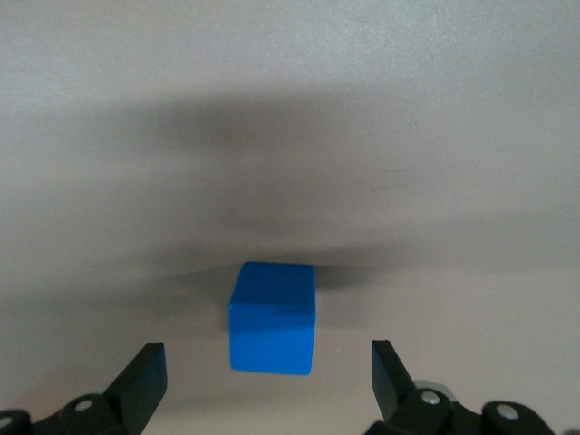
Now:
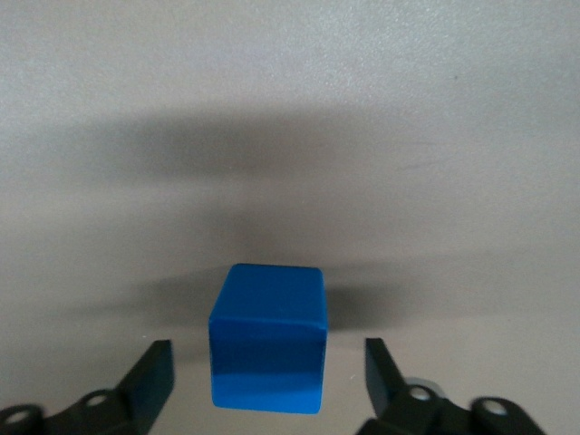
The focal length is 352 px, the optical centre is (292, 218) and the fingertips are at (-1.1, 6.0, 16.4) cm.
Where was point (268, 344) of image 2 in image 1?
[272, 324]
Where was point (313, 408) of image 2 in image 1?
[305, 370]
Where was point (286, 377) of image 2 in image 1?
[286, 348]
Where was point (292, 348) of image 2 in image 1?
[290, 327]
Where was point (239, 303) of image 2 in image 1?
[250, 293]
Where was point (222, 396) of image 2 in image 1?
[238, 362]
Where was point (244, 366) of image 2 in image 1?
[254, 340]
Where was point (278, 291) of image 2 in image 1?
[280, 284]
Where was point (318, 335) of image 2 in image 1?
[309, 318]
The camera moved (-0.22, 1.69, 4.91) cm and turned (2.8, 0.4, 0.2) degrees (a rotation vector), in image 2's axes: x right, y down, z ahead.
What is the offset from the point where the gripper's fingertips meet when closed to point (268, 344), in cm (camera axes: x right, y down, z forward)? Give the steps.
Match in image 1: (272, 324)
Lens distortion: small
With the camera's turn undone = (272, 324) rotated by (-2.8, -0.4, -0.2) degrees = (270, 343)
Disparity in x = 270 - 268 = 2 px, too small to triangulate
Depth ≈ 14.9 cm
Right of the camera = (x - centre x) · depth / focal length = (268 - 292) · 14.9 / 352 = -1.0 cm
Down from the camera = (y - centre y) · depth / focal length = (344 - 218) · 14.9 / 352 = 5.3 cm
Offset = (right, down, depth) - fingertips = (-1.0, 5.3, 14.9) - (-1.1, 6.0, 16.4) = (0.1, -0.7, -1.5) cm
Between the fingers? yes
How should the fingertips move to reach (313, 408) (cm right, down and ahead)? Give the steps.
Match in image 1: (305, 370)
Lens distortion: small
With the camera's turn undone = (305, 370) rotated by (-2.8, -0.4, -0.2) degrees = (303, 391)
Disparity in y = 391 - 408 = -17 px
Pixels from centre = 391 - 218 = 173 px
Depth = (focal length · move down - pixels from centre · move ahead) / disparity = (352 · 1.69 - 173 · 4.91) / (-17) = (594.88 - 849.43) / (-17) = -254.55 / (-17) = 15.0 cm
Right of the camera = (x - centre x) · depth / focal length = (313 - 292) · 15.0 / 352 = 0.9 cm
Down from the camera = (y - centre y) · depth / focal length = (408 - 218) · 15.0 / 352 = 8.1 cm
Offset = (right, down, depth) - fingertips = (0.9, 8.1, 15.0) - (-1.1, 6.0, 16.4) = (2.0, 2.1, -1.4) cm
Between the fingers? no
